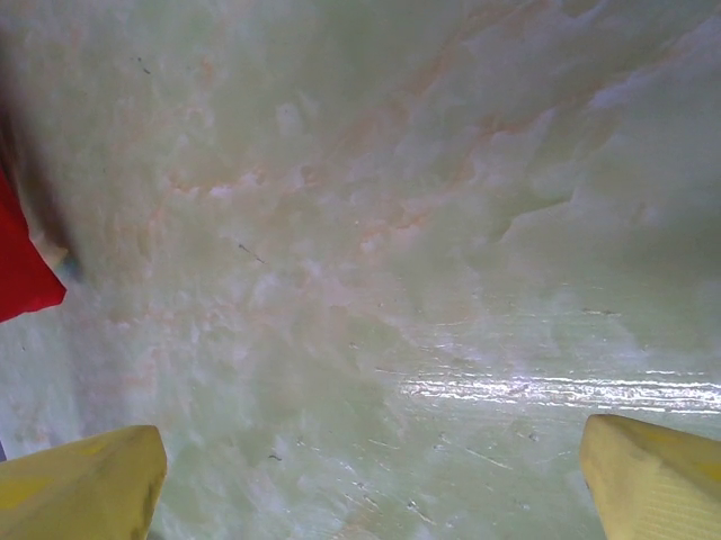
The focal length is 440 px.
Figure out the depth difference between the surface at column 100, row 261 and the closer surface at column 236, row 210 Answer: about 8.6 centimeters
Tell me how far into the scene the surface at column 269, row 227 sits, measured from the camera. Answer: about 21.1 centimeters
In this picture, how far from the camera is the surface at column 175, row 410? Answer: about 29.7 centimeters
